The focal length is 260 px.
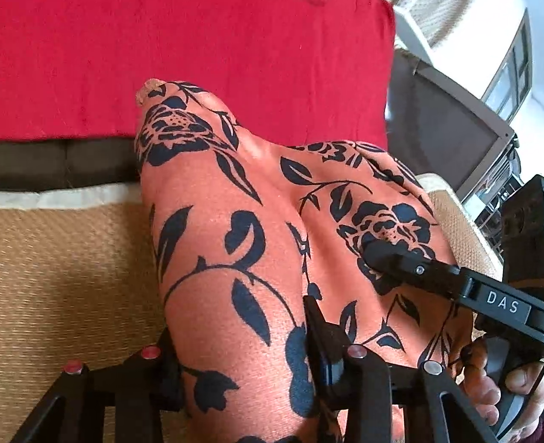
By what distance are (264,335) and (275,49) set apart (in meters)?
0.434

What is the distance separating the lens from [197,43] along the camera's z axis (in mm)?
298

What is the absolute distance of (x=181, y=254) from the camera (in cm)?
8.1

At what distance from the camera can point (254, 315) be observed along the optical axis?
2.82 inches

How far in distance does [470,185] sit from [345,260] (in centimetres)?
86.5

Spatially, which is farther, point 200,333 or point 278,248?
point 278,248

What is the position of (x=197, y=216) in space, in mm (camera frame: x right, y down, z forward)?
(-25, -2, 86)

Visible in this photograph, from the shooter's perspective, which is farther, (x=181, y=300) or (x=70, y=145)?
(x=70, y=145)

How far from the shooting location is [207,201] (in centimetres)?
9.0

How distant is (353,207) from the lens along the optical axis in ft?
0.531

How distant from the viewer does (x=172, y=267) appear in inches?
3.20

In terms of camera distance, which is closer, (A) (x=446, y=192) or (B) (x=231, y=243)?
(B) (x=231, y=243)

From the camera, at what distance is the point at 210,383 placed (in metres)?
0.063

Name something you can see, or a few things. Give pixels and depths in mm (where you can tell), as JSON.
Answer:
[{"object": "tan woven mat", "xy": [16, 291]}, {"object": "folded red cloth", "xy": [148, 38], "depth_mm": 259}, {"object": "dark brown cushion", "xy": [16, 163]}]

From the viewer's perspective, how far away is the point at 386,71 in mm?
541

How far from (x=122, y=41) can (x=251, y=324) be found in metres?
0.364

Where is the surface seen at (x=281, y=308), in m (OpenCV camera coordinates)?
(0.003, 0.026, 0.077)
